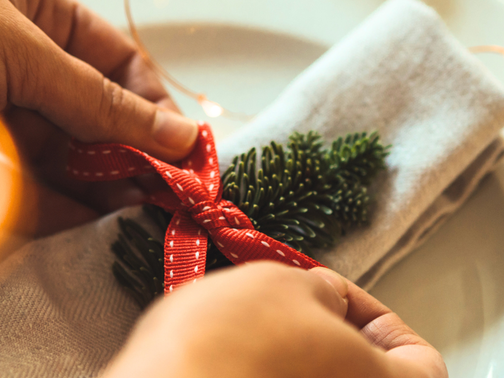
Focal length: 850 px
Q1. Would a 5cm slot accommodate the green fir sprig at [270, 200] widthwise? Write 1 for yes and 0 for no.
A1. 1

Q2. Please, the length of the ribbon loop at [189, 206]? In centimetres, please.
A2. 7.4

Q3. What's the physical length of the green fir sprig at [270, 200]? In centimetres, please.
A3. 8.5

